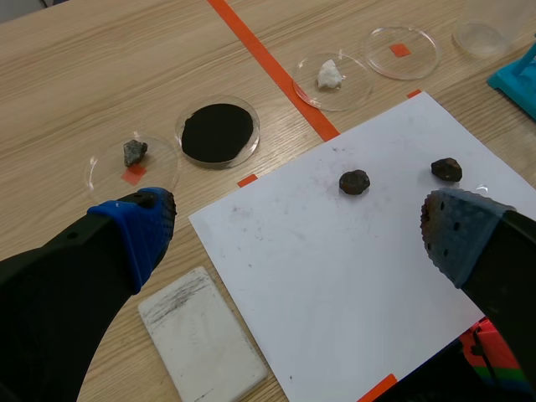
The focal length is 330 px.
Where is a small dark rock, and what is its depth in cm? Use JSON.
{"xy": [354, 182], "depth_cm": 31.2}
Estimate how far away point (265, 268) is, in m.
0.293
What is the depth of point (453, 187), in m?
0.325
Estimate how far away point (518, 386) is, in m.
0.233
